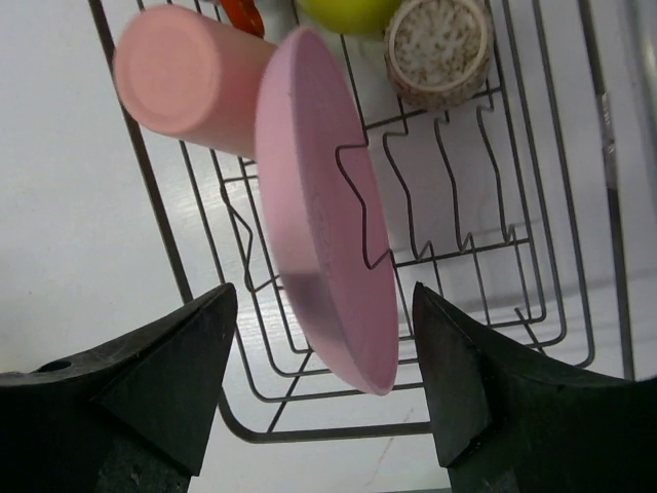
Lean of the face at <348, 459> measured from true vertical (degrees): 90
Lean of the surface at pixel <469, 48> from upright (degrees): 84
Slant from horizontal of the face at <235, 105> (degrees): 80
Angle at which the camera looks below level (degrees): 71
